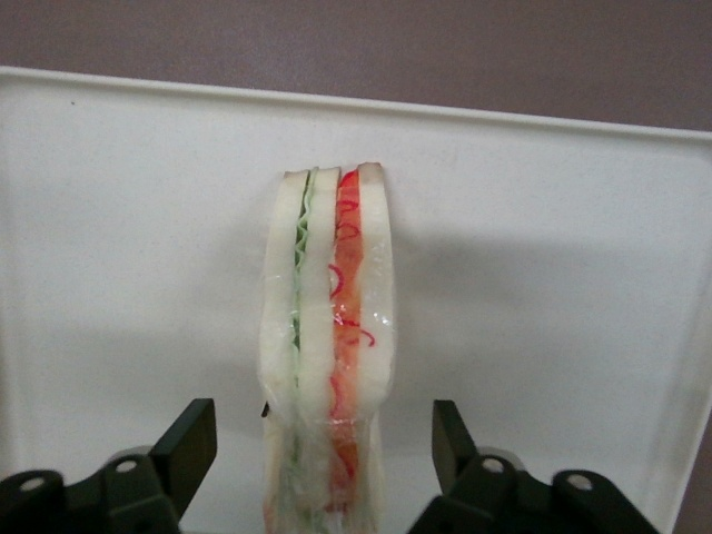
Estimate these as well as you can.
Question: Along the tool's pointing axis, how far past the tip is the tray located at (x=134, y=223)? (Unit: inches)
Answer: 2.4 in

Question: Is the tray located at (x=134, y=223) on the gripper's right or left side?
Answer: left

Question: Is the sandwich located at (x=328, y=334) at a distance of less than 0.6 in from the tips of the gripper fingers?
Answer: nope

